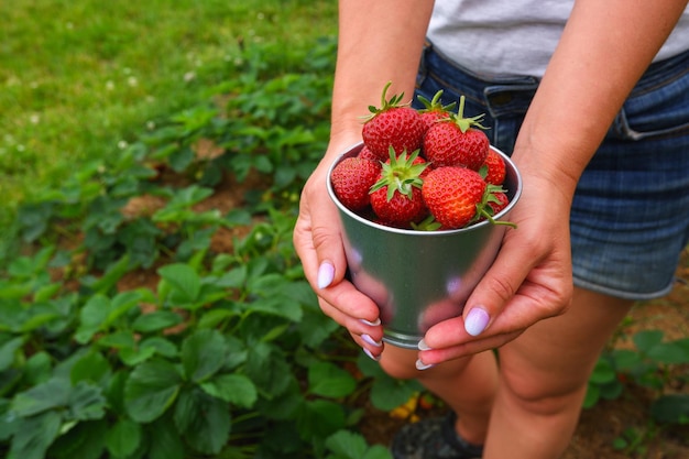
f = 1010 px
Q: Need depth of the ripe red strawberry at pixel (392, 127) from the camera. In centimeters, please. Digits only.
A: 64.8
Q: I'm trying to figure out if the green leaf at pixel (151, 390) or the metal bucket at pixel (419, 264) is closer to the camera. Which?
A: metal bucket
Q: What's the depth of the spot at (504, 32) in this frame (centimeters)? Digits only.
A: 80.9
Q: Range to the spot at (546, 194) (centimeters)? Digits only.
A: 69.5
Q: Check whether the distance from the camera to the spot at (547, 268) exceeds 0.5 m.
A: yes
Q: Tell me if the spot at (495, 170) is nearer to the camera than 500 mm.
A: no
